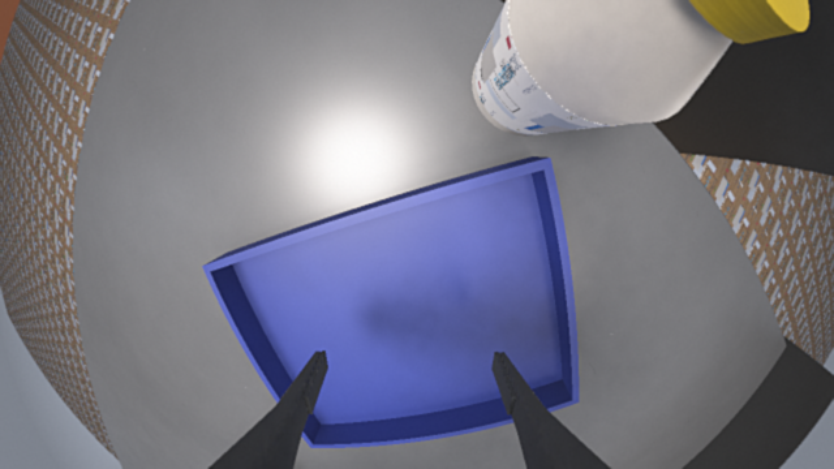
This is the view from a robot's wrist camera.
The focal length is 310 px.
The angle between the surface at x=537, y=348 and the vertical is 90°.
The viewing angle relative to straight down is 15°.
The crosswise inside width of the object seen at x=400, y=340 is 0.155 m.
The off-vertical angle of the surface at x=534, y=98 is 0°.
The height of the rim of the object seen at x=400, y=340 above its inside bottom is 0.024 m.
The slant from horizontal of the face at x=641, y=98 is 63°.
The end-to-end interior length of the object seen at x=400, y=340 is 0.198 m.
